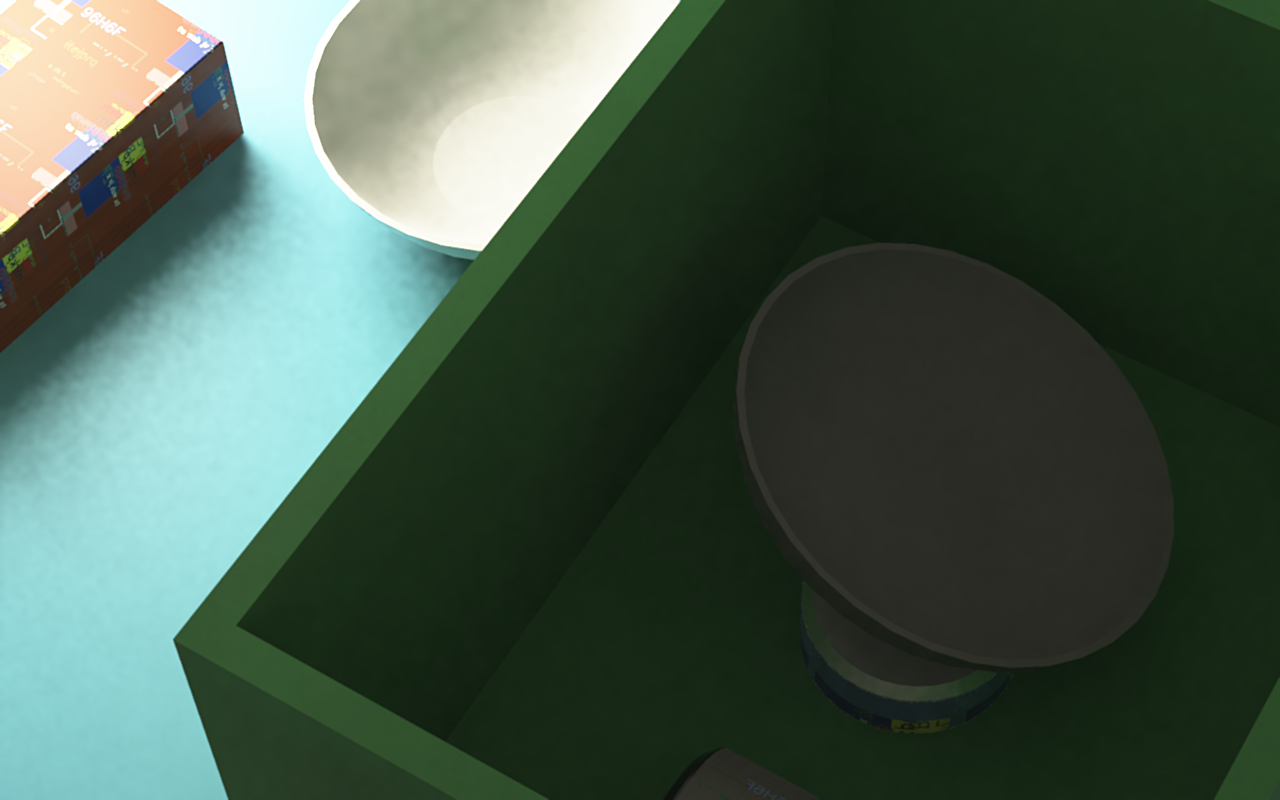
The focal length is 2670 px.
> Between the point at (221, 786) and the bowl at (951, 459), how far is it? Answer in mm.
305
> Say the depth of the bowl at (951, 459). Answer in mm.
1025
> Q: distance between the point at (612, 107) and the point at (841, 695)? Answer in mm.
248
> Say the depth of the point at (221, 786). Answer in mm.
1008
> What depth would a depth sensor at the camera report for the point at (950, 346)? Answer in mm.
1037
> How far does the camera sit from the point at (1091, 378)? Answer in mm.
1030
